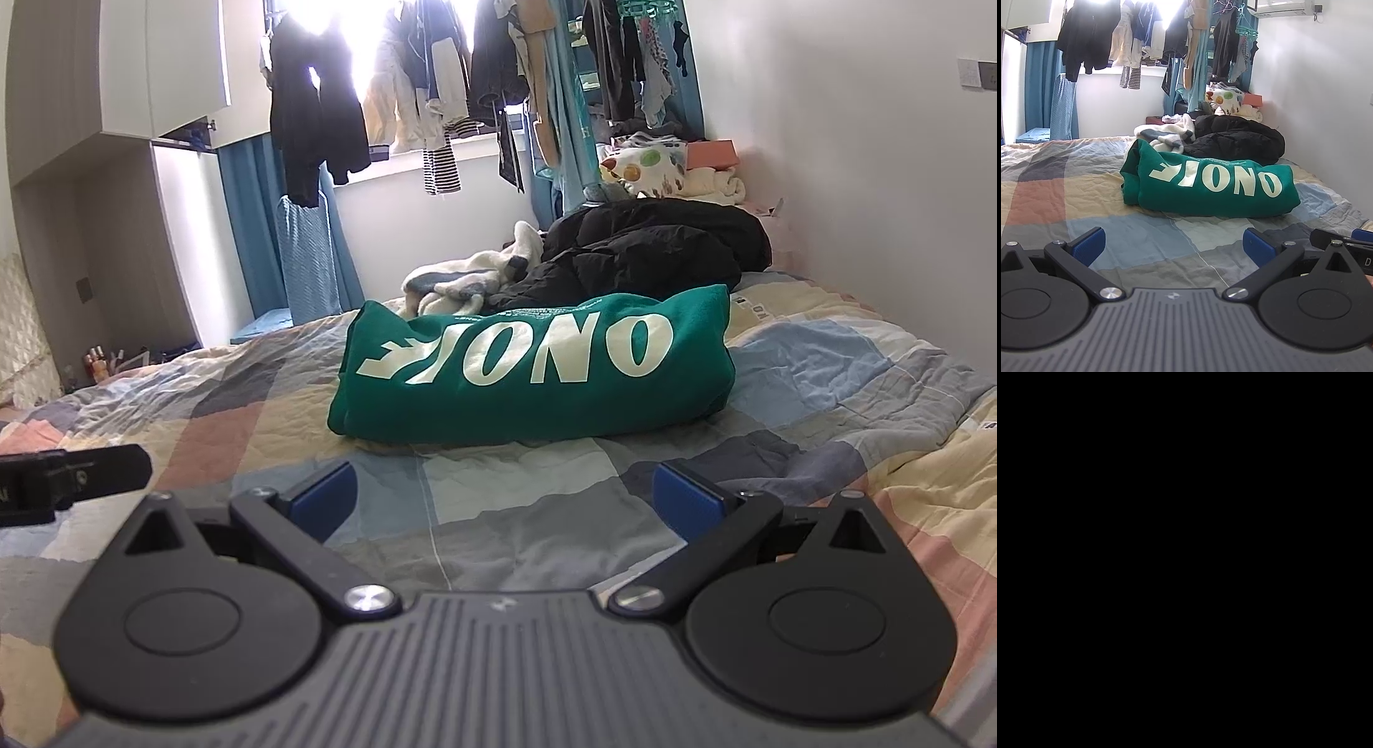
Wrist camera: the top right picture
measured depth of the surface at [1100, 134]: 88 inches
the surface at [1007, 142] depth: 46 inches
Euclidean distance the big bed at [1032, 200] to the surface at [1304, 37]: 93 inches
